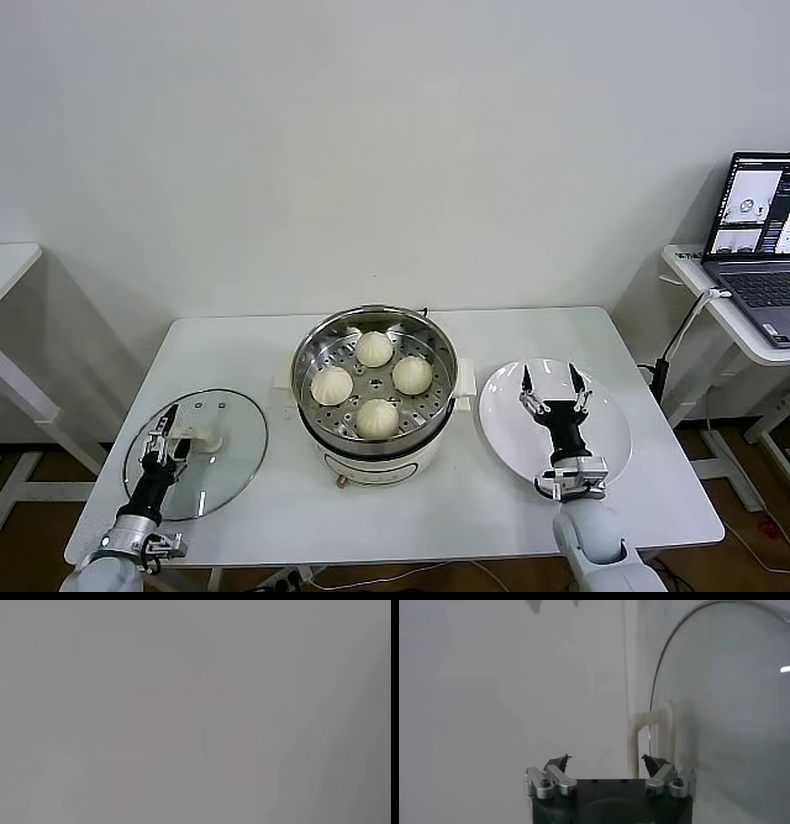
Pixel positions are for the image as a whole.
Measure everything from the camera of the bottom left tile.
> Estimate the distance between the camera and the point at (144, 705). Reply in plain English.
Around 552 mm.
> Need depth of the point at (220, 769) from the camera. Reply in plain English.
It's about 561 mm away.
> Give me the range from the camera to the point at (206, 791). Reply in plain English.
It's roughly 555 mm from the lens.
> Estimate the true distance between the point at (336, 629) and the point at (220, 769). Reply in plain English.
267 mm
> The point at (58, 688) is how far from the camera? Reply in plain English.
Somewhere near 536 mm.
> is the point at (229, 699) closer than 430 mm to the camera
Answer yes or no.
no
